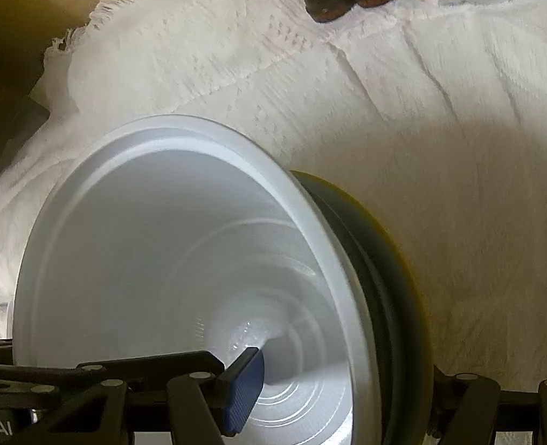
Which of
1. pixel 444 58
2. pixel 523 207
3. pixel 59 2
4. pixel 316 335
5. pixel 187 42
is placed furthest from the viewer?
pixel 59 2

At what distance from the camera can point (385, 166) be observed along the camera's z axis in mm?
231

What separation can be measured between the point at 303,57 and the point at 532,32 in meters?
0.179

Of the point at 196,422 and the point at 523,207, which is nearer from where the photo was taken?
the point at 196,422

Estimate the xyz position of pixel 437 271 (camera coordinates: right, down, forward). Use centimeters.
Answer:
(8.2, 2.4, 18.9)

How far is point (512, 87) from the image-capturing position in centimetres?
19.1

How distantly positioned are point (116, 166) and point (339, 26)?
0.250 m

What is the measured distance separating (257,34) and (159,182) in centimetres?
28.6

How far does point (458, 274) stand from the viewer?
181 millimetres

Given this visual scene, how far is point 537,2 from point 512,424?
0.842 feet

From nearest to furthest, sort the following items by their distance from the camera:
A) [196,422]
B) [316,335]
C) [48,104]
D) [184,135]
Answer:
[196,422] < [184,135] < [316,335] < [48,104]

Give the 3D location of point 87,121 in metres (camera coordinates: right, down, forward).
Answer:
(-0.257, -0.140, 0.498)

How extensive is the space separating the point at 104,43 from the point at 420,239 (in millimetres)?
456

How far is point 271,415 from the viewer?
0.142 meters

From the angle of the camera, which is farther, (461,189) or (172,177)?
(461,189)

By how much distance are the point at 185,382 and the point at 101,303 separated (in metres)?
0.068

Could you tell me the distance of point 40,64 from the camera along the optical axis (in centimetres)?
52.6

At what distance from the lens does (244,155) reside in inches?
3.90

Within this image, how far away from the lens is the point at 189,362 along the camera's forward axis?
0.120 m

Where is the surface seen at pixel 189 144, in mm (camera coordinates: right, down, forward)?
(-25, -23, 115)

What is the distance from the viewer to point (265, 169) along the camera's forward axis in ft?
0.309

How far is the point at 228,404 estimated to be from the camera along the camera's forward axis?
0.307 ft

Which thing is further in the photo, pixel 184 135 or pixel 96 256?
pixel 96 256
